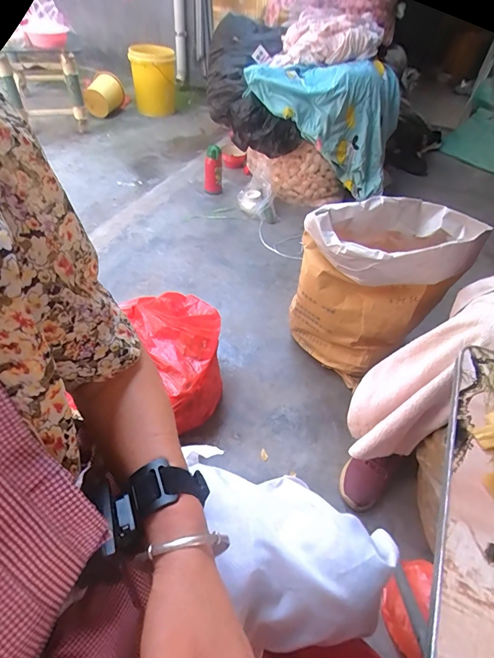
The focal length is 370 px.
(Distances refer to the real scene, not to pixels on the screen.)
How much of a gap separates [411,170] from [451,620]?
2.054 metres

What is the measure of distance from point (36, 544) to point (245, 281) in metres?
1.141

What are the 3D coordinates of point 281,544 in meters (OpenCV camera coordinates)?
(0.032, 0.200, 0.341)

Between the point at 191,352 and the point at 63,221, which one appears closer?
the point at 63,221

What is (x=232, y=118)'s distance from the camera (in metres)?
1.381

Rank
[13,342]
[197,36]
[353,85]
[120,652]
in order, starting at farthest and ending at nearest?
1. [197,36]
2. [353,85]
3. [120,652]
4. [13,342]

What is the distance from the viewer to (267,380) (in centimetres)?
103.6

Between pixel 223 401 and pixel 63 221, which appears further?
pixel 223 401

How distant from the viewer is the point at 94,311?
28.0 cm

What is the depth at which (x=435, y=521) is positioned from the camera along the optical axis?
0.705 m

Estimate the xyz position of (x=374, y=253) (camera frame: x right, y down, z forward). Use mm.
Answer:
(255, -152, 737)

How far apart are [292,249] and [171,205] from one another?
1.798 feet

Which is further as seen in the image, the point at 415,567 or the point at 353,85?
the point at 353,85

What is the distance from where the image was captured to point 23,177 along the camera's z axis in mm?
208

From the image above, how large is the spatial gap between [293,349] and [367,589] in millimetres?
793

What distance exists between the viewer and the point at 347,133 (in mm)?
1299

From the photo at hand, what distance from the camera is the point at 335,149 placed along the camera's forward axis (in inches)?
53.45

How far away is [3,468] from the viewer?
19.0cm

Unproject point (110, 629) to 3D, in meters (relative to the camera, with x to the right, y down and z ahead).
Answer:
(-0.105, 0.231, 0.283)

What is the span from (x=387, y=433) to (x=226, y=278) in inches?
30.54

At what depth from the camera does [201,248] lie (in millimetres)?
1376

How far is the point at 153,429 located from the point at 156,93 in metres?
2.189

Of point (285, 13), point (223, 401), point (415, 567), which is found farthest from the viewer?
point (285, 13)
